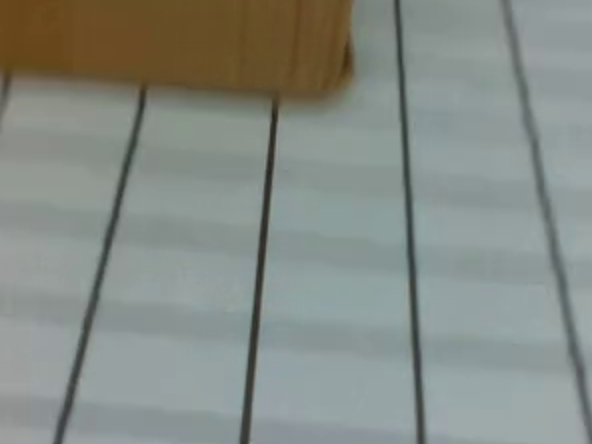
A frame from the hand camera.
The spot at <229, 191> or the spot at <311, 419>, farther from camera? the spot at <229, 191>
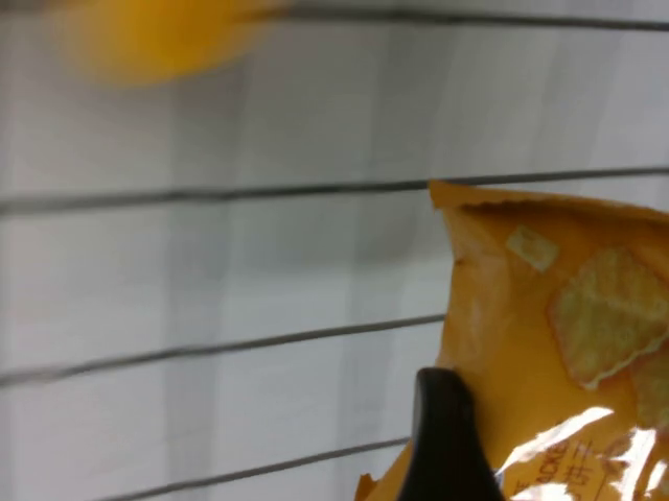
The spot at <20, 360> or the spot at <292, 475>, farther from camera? the spot at <292, 475>
